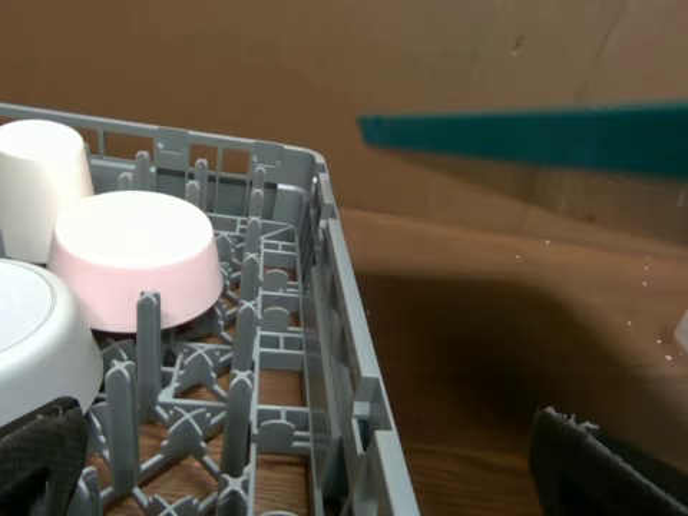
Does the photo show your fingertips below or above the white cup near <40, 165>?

The fingertips appear below the white cup near <40, 165> in the photo.

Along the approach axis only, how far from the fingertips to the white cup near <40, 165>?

The white cup near <40, 165> is 22.8 cm ahead.

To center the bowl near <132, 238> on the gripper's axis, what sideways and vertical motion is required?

It's 11.0 cm left and 4.3 cm down.

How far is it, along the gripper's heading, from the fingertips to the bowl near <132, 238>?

The bowl near <132, 238> is 19.3 cm ahead.

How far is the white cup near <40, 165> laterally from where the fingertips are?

Close to 17.7 cm left.

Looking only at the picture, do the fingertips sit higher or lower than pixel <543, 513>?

In the picture, the fingertips appear higher than pixel <543, 513>.

